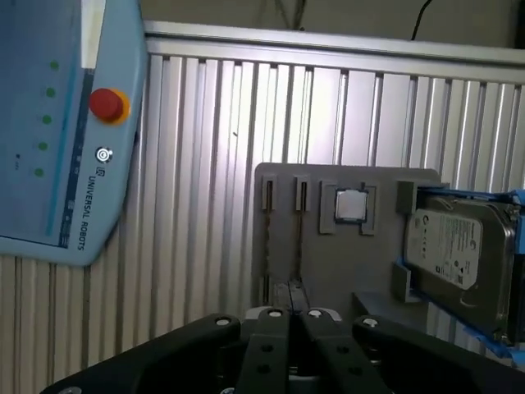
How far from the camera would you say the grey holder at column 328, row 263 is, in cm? 36.8
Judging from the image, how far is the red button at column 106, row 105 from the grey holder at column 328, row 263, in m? 0.283
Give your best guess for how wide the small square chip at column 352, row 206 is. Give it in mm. 34
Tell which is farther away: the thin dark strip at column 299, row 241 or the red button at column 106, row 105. thin dark strip
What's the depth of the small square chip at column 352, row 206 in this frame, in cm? 35.2
